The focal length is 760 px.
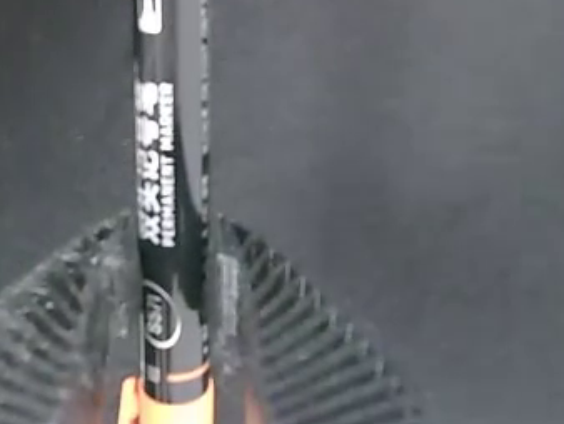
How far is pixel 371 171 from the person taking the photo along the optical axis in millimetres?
217

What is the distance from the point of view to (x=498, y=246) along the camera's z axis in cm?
23.0

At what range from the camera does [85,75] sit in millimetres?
192

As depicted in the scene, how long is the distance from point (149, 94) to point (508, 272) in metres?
0.148

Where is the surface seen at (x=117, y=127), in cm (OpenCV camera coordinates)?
(-4.3, -2.2, 19.6)

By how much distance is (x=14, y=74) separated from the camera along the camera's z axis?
0.187 metres

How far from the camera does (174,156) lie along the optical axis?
0.120m

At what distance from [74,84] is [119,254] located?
0.288 feet

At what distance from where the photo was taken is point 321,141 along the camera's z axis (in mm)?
211

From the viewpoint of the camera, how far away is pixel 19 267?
7.75 inches

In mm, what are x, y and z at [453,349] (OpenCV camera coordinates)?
(50, 40, 232)

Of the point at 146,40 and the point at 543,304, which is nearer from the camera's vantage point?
the point at 146,40

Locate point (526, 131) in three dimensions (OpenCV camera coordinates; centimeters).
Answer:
(7.1, -2.4, 22.6)

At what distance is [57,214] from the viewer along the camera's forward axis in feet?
0.645

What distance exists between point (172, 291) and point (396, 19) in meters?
0.118

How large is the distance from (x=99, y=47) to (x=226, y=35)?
1.33 inches

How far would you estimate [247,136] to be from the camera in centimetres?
20.6

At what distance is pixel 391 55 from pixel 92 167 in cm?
8.8

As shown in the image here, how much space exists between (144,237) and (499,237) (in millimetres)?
135

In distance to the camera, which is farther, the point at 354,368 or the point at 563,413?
the point at 563,413
